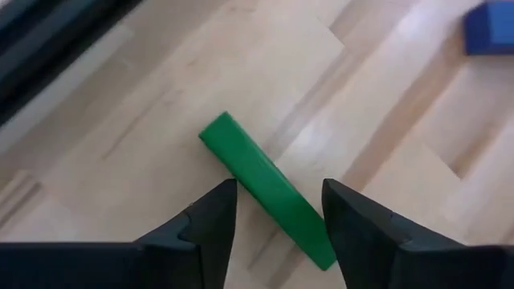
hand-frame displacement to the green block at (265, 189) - Left 0.7 centimetres, up 0.1 centimetres, back 0.0 centimetres.
